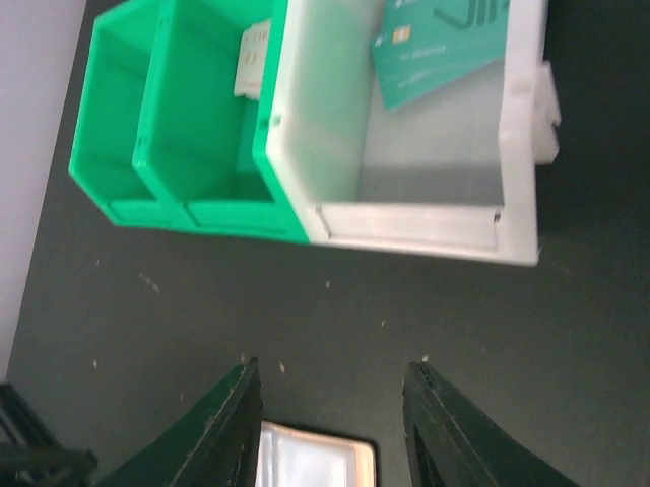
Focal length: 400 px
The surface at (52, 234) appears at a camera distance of 545 millimetres.
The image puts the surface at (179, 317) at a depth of 354 millimetres.
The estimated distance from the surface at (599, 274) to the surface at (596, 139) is 63 millimetres.
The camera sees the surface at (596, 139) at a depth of 185 millimetres.
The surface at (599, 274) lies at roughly 177 millimetres from the camera.
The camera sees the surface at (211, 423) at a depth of 64 millimetres.
